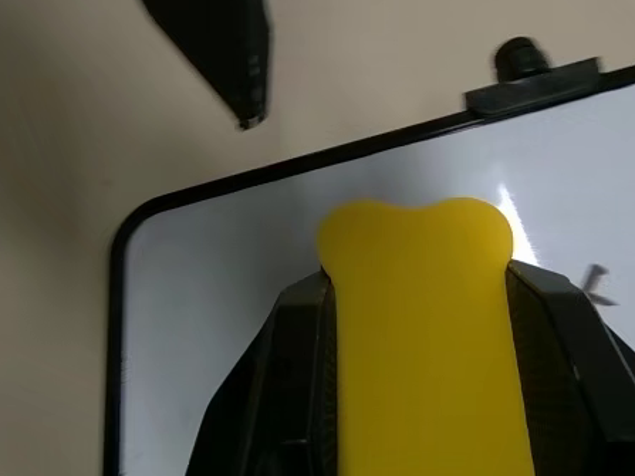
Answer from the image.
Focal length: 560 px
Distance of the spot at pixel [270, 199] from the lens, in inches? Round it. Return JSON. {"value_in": 5}
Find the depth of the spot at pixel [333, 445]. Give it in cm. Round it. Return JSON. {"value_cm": 7}
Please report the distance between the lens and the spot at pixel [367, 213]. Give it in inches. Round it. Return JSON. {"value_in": 4}
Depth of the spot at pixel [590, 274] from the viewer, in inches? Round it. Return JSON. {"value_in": 4}
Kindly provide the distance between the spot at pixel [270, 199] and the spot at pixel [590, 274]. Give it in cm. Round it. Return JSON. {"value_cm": 7}
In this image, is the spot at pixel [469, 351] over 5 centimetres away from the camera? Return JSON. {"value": true}
